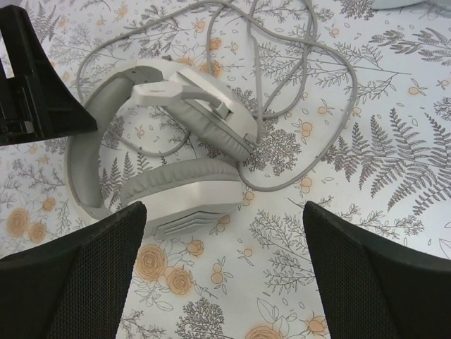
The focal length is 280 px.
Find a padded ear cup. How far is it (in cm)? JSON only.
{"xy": [176, 174], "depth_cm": 22.0}
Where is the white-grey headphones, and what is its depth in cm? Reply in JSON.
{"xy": [177, 192], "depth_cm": 21.2}
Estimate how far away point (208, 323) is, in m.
0.279
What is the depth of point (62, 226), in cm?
35.6
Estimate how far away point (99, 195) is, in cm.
34.5
